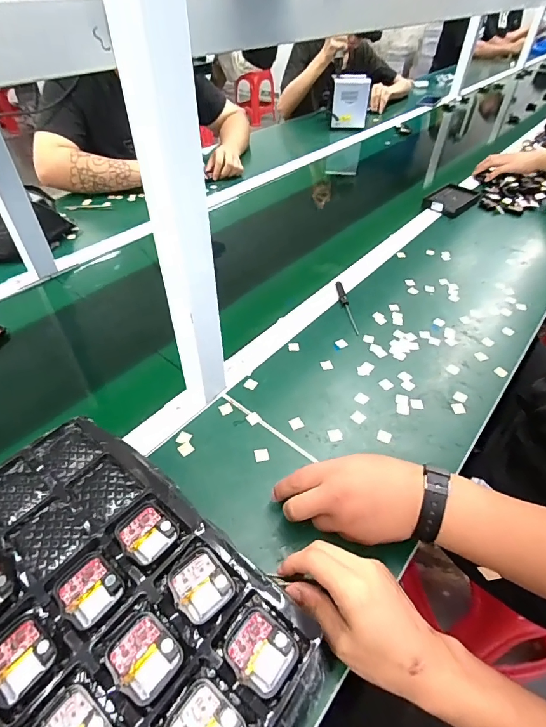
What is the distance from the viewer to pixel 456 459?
49.1 cm

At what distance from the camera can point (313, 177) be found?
1.670m

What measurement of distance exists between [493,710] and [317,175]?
1.723 metres

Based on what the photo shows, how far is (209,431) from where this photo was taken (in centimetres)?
50.8

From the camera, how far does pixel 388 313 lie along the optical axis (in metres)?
0.684

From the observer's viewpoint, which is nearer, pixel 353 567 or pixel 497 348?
pixel 353 567

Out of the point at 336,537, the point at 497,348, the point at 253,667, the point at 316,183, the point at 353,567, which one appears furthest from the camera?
the point at 316,183

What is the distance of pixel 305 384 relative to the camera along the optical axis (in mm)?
570

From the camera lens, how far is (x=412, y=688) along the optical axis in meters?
0.299

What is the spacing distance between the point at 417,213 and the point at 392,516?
811 mm

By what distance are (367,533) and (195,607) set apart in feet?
0.596

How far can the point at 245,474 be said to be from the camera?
46.9cm

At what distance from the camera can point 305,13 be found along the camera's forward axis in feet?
1.329

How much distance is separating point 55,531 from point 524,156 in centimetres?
130.1

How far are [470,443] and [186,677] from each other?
41.2cm

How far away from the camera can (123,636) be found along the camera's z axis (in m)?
0.257

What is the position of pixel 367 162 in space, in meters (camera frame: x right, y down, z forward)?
(0.436, -0.925, 1.807)

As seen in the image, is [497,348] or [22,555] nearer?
[22,555]

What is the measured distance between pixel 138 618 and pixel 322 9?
1.934 ft

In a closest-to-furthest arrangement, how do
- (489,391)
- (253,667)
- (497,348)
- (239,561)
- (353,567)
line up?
(253,667) < (239,561) < (353,567) < (489,391) < (497,348)

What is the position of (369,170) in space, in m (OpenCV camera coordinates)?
(0.452, -0.909, 1.850)

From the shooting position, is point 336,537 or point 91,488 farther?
point 336,537

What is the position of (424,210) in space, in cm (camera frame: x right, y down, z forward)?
(37.2, -37.5, 96.7)
